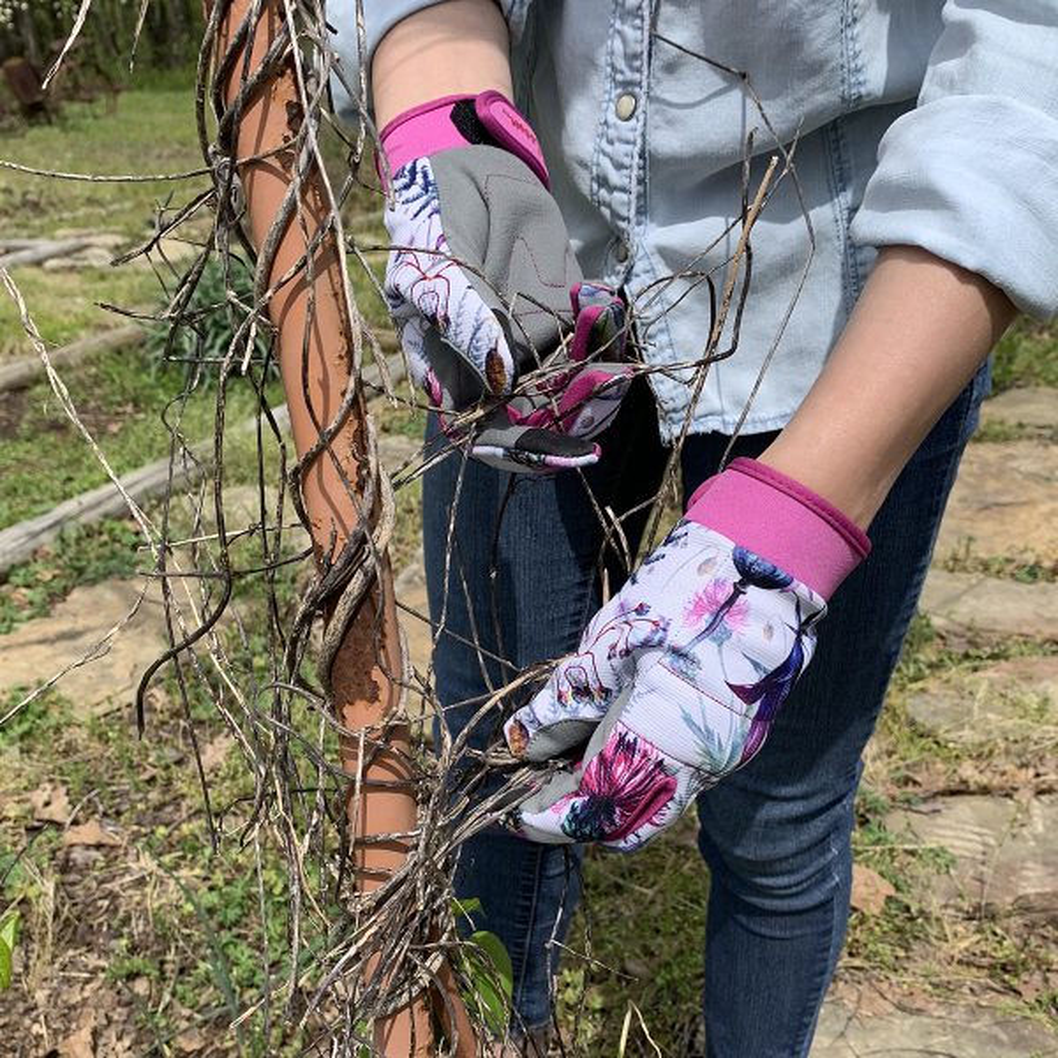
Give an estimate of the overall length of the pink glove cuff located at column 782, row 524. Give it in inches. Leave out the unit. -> 3.2
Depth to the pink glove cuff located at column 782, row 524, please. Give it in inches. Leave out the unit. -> 33.8
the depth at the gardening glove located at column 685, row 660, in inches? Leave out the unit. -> 33.4
